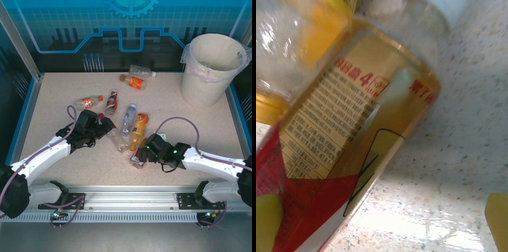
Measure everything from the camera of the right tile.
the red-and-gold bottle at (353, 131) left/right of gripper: left
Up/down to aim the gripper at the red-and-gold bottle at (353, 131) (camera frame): up
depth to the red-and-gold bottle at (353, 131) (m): 0.090
